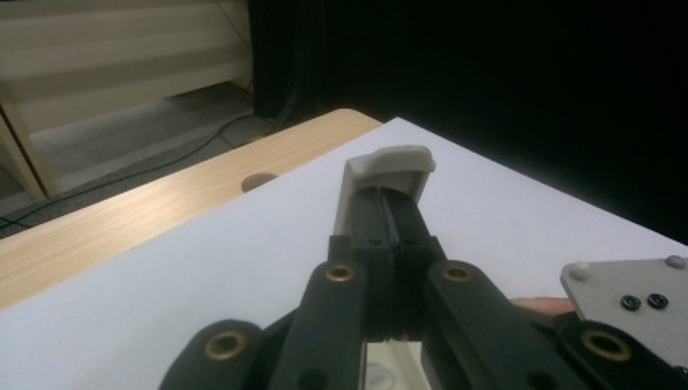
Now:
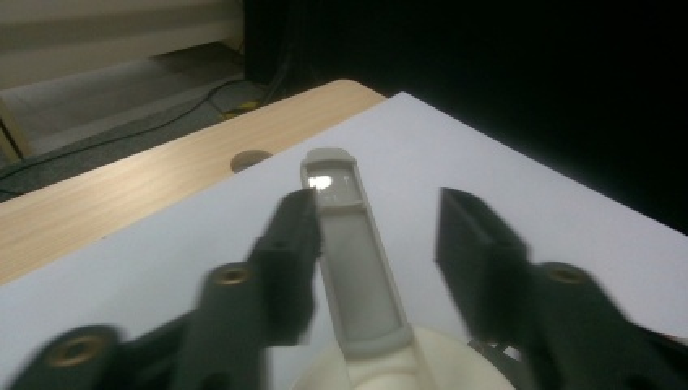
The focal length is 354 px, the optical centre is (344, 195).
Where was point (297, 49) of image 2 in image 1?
[303, 84]
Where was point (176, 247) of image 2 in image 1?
[193, 256]
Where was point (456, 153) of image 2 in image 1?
[447, 169]
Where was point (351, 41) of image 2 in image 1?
[352, 75]
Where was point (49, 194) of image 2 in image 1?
[83, 215]
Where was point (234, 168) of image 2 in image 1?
[244, 188]
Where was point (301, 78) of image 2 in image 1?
[306, 111]
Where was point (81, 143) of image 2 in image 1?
[101, 180]
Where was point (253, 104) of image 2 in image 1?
[262, 136]
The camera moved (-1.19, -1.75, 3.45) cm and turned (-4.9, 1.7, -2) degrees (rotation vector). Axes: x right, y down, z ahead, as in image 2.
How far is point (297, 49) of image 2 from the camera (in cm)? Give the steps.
Same point in image 1: (303, 84)
Lens distortion: small
Corrected for the turn = (303, 84) rotated by (4.9, -1.7, 2) degrees = (295, 48)
Shift in x = 295 - 297 = -2 px, too small to triangulate
Depth ≈ 130.9 cm
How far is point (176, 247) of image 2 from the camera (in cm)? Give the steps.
Same point in image 1: (193, 256)
Lens distortion: small
Corrected for the turn = (193, 256) rotated by (4.9, -1.7, 2) degrees = (181, 220)
Shift in y = 220 - 247 = -27 px
Pixels from centre = 220 - 195 = 25 px
Depth = (focal length × move down - pixels from centre × move ahead) / shift = (354 × (-1.75) - 25 × 3.45) / (-27) = (-619.5 - 86.25) / (-27) = -705.75 / (-27) = 26.1 cm
